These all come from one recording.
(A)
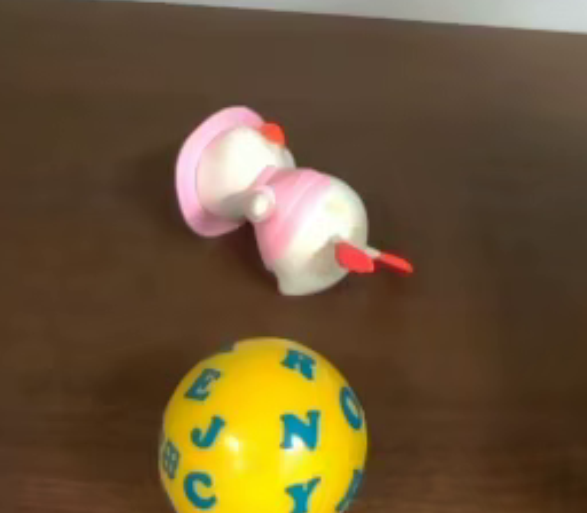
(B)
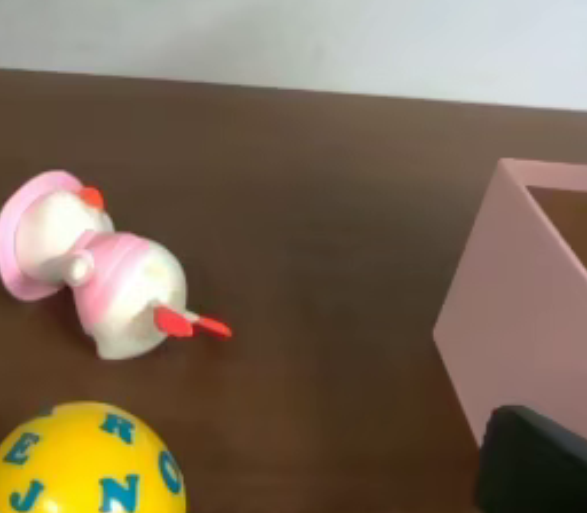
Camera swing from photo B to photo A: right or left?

Left.

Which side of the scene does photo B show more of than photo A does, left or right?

Right.

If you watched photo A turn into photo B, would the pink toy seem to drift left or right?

Left.

